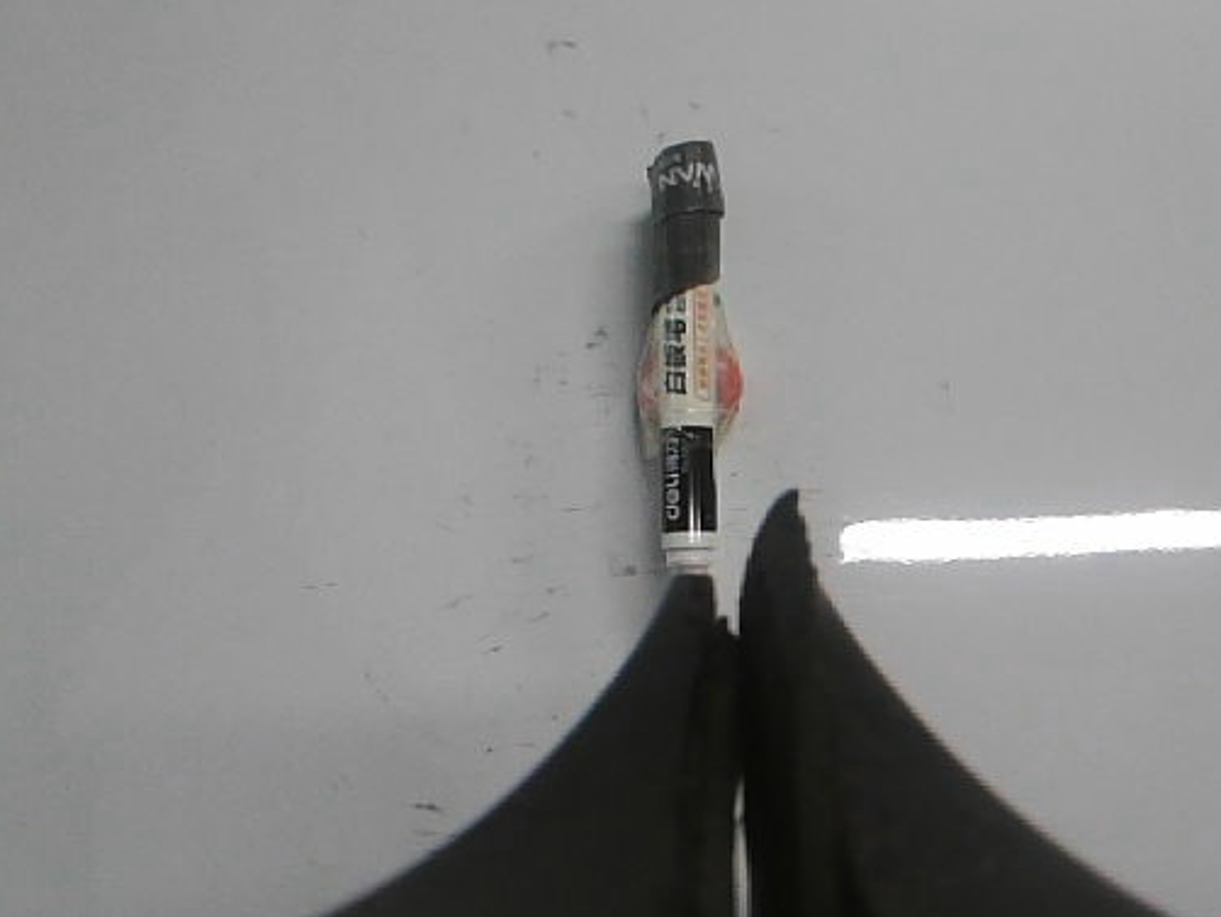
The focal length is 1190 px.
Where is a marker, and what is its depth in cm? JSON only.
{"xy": [689, 373], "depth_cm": 31.8}
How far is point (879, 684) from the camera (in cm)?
9.9
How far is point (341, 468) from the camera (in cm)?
34.0
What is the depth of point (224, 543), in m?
0.337
